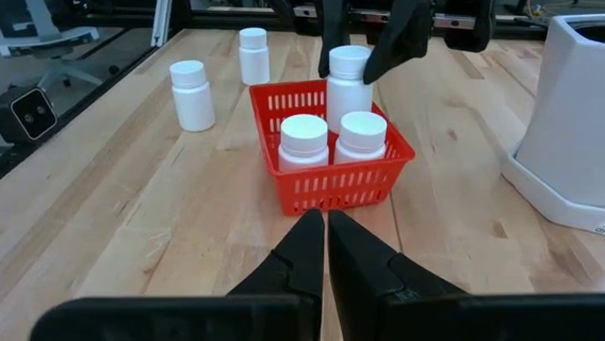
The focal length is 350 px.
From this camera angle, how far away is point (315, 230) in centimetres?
8.7

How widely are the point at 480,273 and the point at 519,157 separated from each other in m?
0.13

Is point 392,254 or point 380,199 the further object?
point 380,199

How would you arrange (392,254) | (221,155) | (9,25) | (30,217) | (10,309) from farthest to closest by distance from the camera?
(9,25), (221,155), (30,217), (10,309), (392,254)

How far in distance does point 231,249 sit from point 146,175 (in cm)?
13.1

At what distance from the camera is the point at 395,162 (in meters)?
0.26

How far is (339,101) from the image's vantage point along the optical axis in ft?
0.97

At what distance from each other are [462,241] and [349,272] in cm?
22.5

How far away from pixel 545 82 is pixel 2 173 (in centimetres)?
49.0

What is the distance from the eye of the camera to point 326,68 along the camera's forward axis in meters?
0.29

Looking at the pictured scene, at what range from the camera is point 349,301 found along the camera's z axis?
8.0 centimetres

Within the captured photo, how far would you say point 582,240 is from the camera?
272 millimetres

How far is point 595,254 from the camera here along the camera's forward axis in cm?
26.2

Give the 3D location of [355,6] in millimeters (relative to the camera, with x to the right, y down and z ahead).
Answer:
(48, -149, 315)

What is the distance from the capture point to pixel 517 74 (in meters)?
0.54

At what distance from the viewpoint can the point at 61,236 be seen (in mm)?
268

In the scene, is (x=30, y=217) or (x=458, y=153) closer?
(x=30, y=217)

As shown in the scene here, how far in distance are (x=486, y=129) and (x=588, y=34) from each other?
138mm

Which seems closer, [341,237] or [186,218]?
[341,237]

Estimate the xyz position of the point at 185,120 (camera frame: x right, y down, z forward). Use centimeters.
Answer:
(-13.0, -5.5, 38.5)

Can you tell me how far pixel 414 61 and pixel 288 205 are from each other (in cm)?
41.8

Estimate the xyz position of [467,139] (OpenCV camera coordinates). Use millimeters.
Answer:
(184, -35, 388)

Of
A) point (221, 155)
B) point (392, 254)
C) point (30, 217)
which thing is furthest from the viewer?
point (221, 155)
